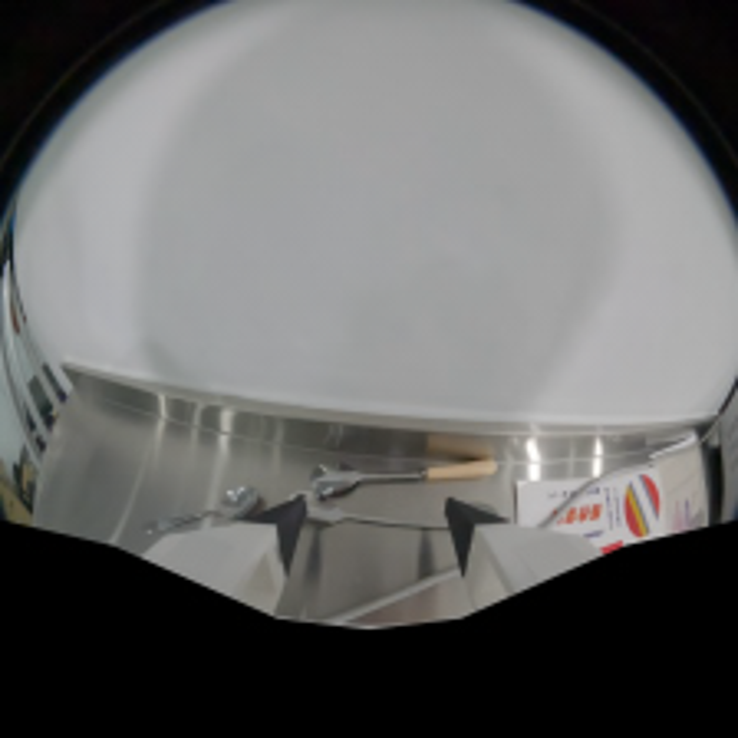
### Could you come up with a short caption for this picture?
Gripper's view of tools on steel

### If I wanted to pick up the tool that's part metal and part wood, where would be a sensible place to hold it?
By its wooden handle

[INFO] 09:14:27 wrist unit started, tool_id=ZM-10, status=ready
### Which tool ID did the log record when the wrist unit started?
ZM-10

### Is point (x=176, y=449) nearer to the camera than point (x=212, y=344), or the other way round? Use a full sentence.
Of the two, point (x=212, y=344) and point (x=176, y=449), the one nearest the camera is point (x=212, y=344).

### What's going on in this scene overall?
A wide, rounded camera view looks past two dark-tipped gripper fingers at a shiny steel surface. Some metal tools lie on it, one with a pale wooden handle, and a white printed package with a colourful striped round design sits at the right. A large, plain whitish expanse fills most of the view above.

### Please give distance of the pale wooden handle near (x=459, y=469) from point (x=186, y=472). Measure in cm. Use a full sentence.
The 3D distance between the pale wooden handle near (x=459, y=469) and point (x=186, y=472) comes to 22.3 cm.

